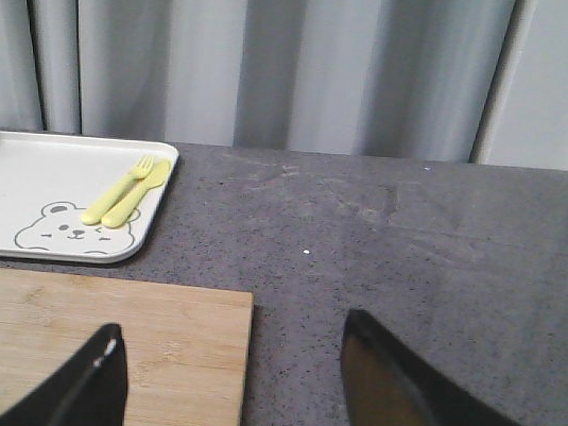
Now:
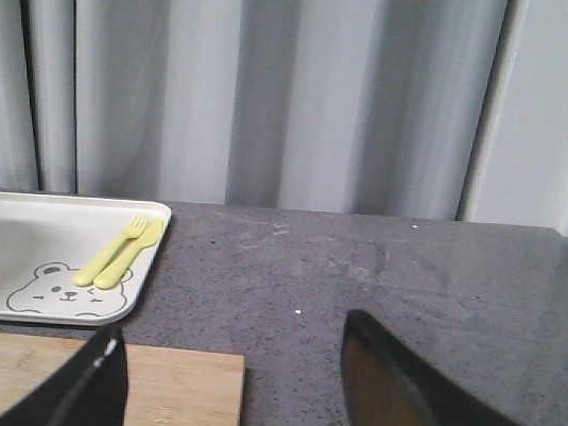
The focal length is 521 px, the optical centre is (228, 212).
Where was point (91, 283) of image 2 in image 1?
[99, 222]
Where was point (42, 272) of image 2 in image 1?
[49, 211]
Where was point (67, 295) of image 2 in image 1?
[75, 234]
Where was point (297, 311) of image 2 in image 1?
[306, 251]
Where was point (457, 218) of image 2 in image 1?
[470, 159]
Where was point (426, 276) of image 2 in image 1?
[437, 218]
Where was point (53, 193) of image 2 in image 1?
[58, 133]
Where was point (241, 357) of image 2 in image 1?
[249, 294]
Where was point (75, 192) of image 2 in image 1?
[80, 132]
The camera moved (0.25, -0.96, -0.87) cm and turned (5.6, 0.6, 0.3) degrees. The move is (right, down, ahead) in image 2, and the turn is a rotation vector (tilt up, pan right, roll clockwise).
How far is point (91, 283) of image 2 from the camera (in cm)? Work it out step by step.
In image 1: (99, 222)
Lens distortion: small
Without the rotation = (99, 222) rotated by (-5.6, -0.6, -0.3) degrees = (92, 274)
Parallax in y = 274 - 283 = -9 px, too small to triangulate
Depth ≈ 53.5 cm
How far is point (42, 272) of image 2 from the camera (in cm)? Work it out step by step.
In image 1: (49, 211)
Lens distortion: small
Without the rotation = (49, 211) rotated by (-5.6, -0.6, -0.3) degrees = (42, 263)
Parallax in y = 263 - 272 = -9 px, too small to triangulate
Depth ≈ 55.5 cm
